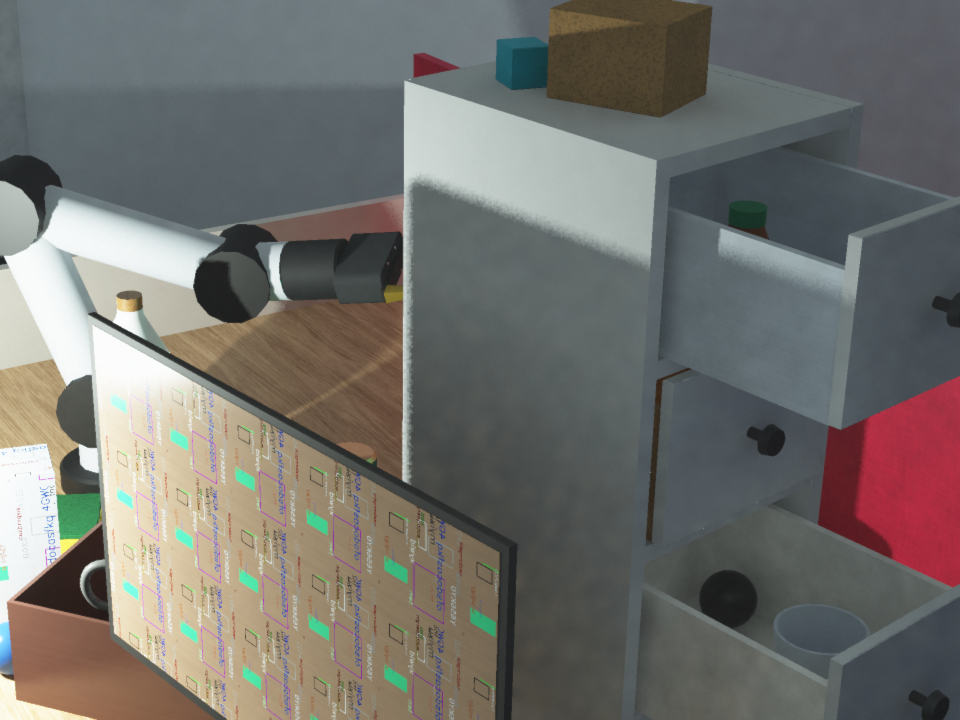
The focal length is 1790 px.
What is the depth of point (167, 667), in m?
1.71
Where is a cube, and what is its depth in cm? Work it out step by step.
Pixel: (522, 63)
Opposite edges: (496, 63), (547, 63)
Size in the image = 547 - 496 = 51 px
True size ≈ 4.5 cm
Depth = focal length × true size / size in the image = 1790 × 4.5 / 51 = 157.9 cm
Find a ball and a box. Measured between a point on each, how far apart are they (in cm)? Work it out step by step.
Ball: pixel (728, 598), depth ≈ 166.0 cm
Box: pixel (629, 54), depth ≈ 145.1 cm
Gap in the image plane ≈ 48.2 cm
Depth gap = 166.0 - 145.1 = 20.9 cm
Straight-line distance = √(gap in the image plane² + depth gap²) = √(48.2² + 20.9²) = 52.5 cm
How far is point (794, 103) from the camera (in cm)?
150.6
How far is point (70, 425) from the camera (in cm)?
224.6
